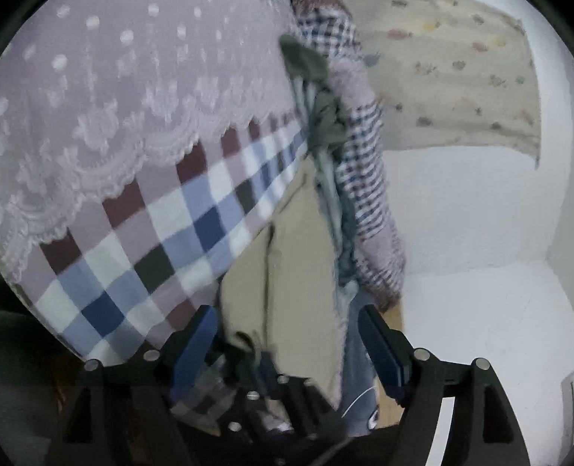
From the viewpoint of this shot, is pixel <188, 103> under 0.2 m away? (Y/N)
Y

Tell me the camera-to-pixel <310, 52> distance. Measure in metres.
0.382

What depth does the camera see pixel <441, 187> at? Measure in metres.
1.324

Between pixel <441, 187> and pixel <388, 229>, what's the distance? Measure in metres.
0.606

